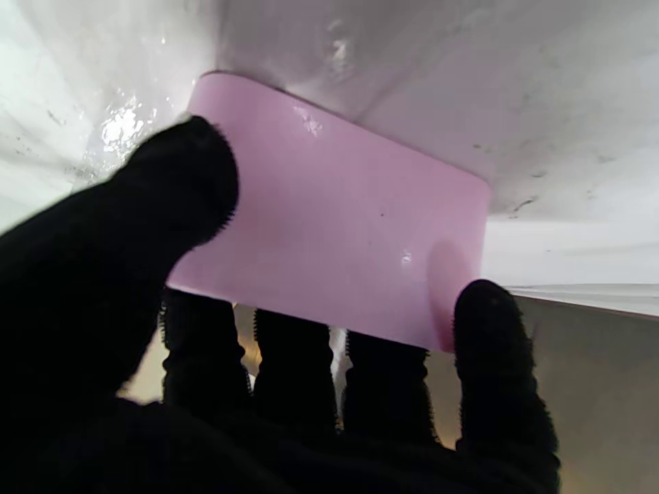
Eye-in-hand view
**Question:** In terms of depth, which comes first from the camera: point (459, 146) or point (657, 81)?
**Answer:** Point (657, 81) is the nearer one.

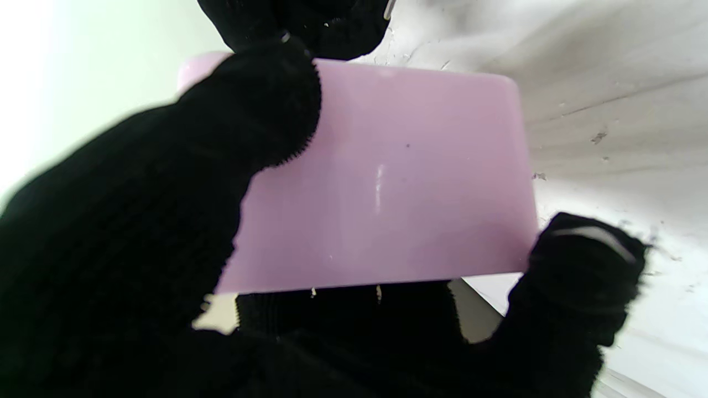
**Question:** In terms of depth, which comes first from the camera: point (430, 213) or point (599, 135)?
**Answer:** Point (430, 213) is the nearer one.

